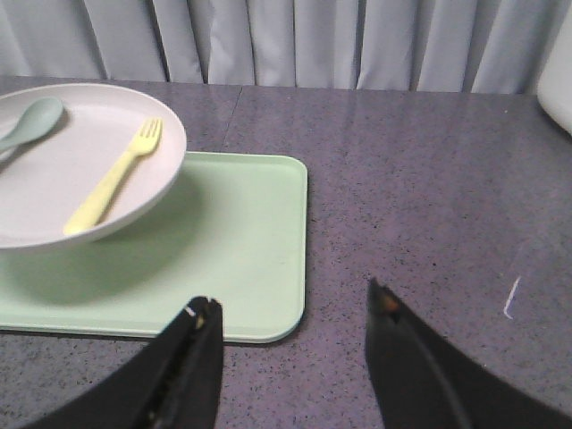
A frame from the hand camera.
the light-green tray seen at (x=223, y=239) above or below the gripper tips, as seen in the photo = above
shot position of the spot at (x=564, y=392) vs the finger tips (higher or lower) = lower
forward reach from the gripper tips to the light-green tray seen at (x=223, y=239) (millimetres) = 291
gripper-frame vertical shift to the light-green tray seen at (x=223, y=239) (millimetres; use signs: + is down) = 112
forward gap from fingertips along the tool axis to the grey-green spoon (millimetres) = 343
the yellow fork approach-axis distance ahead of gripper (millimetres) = 243
